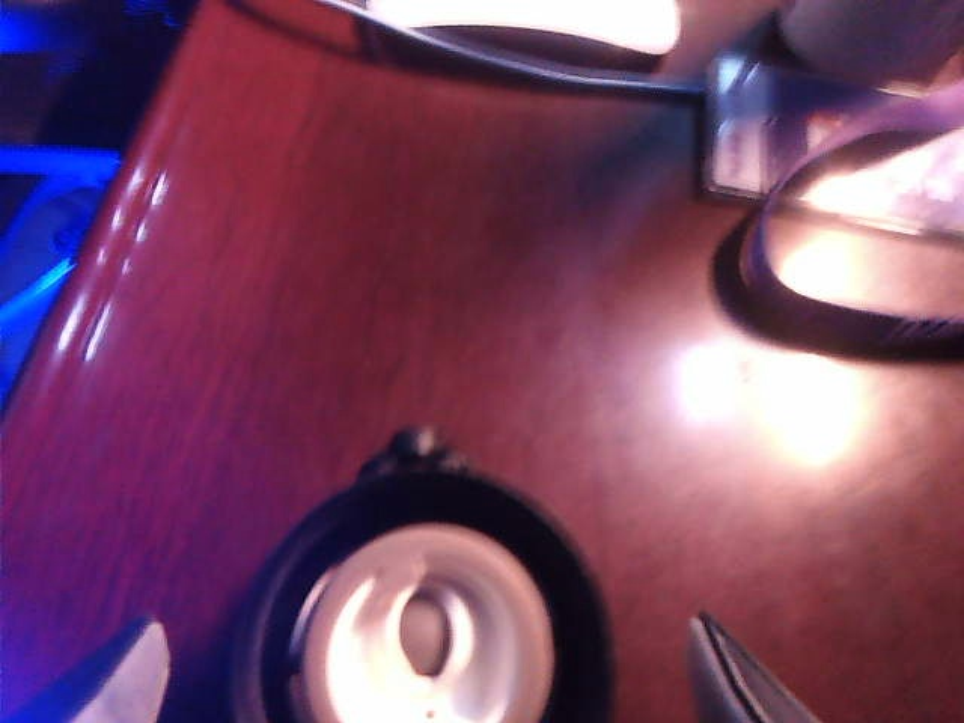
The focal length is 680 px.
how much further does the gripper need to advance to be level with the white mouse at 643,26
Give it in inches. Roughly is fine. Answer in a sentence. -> In the pointing direction, the distance still to close between the jaws and the white mouse at 643,26 is 8 inches.
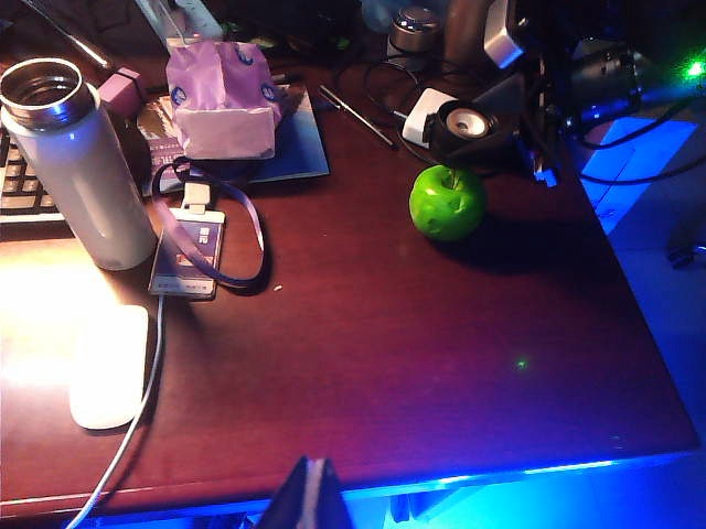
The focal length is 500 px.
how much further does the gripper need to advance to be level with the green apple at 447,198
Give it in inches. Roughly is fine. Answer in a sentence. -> In the pointing direction, the distance still to close between the jaws and the green apple at 447,198 is 16 inches.
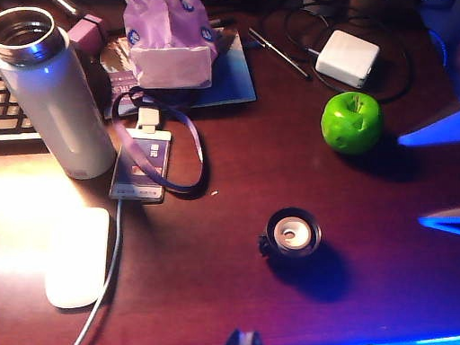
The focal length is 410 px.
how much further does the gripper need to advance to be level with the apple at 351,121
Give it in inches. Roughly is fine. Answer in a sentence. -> In the pointing direction, the distance still to close between the jaws and the apple at 351,121 is 16 inches.
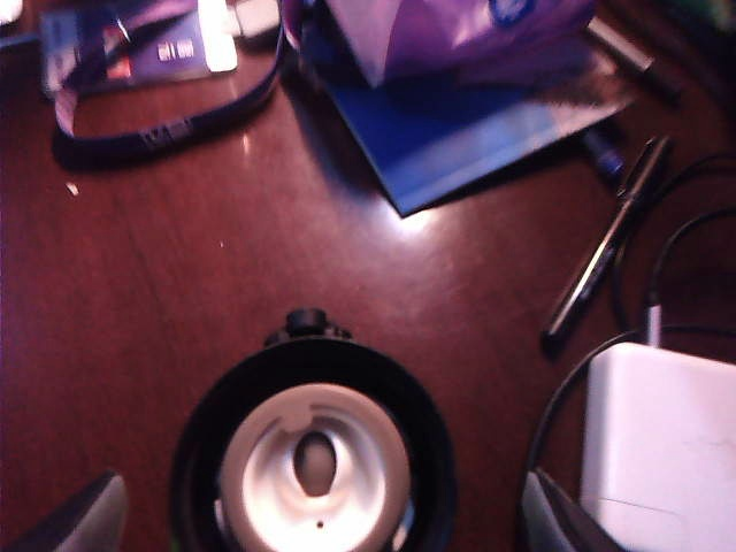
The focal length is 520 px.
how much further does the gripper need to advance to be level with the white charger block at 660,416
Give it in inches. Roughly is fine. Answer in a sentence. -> In the pointing direction, the distance still to close between the jaws and the white charger block at 660,416 is 3 inches.
